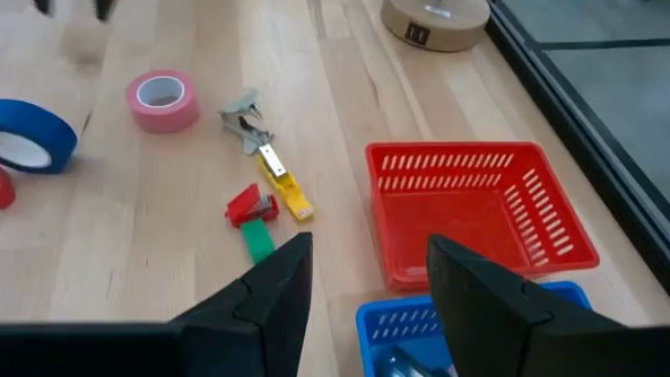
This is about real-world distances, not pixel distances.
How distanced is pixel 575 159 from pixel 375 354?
30.1cm

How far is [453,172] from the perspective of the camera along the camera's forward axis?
1.059ft

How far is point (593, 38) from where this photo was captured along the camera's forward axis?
7.161 feet

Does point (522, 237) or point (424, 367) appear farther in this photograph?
point (522, 237)

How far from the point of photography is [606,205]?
13.98 inches

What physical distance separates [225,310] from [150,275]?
240 mm

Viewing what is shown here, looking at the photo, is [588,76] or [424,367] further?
[588,76]

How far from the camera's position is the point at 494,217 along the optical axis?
0.330m

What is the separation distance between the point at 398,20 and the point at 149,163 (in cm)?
33.4

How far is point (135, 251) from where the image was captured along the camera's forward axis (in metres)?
0.276

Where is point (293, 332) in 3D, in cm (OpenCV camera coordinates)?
(-0.9, 3.2, 8.1)

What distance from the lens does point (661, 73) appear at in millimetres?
2046

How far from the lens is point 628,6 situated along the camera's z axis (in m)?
2.466

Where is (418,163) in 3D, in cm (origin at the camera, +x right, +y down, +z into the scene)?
(7.1, -2.2, 31.0)

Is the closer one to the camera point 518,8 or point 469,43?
point 469,43

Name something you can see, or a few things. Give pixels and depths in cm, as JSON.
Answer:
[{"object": "blue basket", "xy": [426, 324], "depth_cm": 24.7}, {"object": "pink tape roll", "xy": [162, 99], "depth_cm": 35.7}]

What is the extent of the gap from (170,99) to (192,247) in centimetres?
16.2

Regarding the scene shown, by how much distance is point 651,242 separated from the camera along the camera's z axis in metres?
0.319
